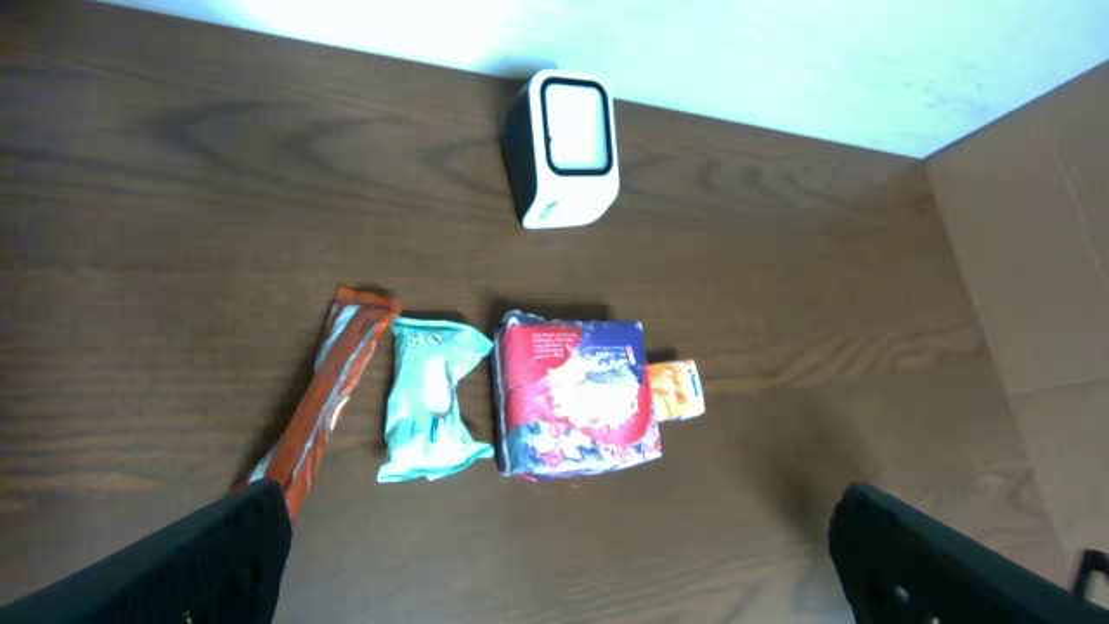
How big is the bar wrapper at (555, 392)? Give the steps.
True size ≈ 12.6 cm
Edges: (496, 397), (648, 386)
Size in the image = √((648 - 496)² + (397 - 386)²) = 152 px
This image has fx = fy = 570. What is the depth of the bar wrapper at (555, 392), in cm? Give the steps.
Distance from the camera = focal length × true size / size in the image = 570 × 12.6 / 152 = 47.2 cm
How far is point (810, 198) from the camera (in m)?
0.776
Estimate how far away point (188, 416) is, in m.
0.363
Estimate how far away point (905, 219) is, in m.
0.890
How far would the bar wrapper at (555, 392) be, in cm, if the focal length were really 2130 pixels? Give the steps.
Distance from the camera = focal length × true size / size in the image = 2130 × 12.6 / 152 = 176.6 cm
